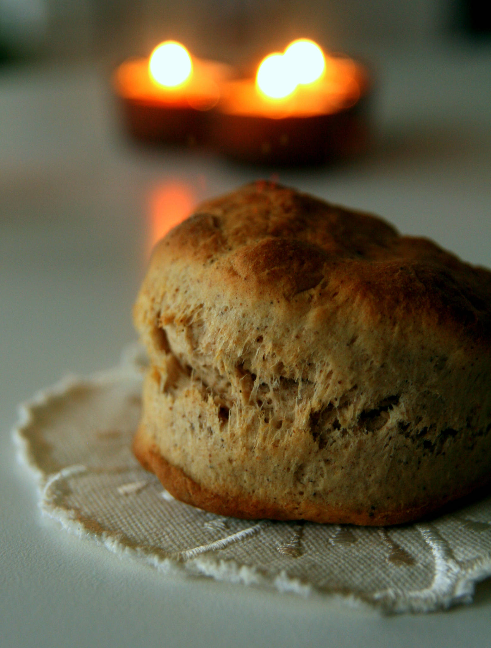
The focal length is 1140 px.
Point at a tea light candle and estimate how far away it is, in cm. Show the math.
Position in the image: (294, 109)
Opposite edges: (214, 131), (366, 89)
Apparent size = √((366 − 214)² + (131 − 89)²) = 158 px
Physical size ≈ 4.0 cm
Distance = focal length × physical size / apparent size = 1140 × 4.0 / 158 = 28.9 cm
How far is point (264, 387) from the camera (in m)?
0.166
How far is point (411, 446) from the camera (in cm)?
16.5
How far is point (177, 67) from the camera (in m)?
0.318
